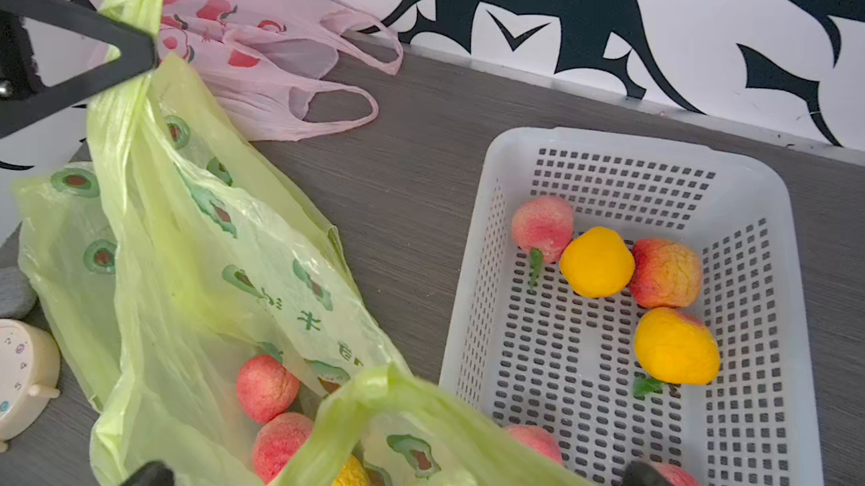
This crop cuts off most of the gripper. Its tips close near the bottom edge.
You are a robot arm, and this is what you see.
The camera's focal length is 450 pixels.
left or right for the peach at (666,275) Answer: Right
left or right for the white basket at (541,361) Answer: Right
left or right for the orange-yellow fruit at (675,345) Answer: Right
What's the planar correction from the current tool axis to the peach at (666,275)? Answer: 9.2 inches right, 5.2 inches down
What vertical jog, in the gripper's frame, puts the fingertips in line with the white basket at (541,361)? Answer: 9.1 inches down
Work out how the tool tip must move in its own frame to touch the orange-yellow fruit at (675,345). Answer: 9.0 inches right, 6.7 inches down, 9.6 inches forward
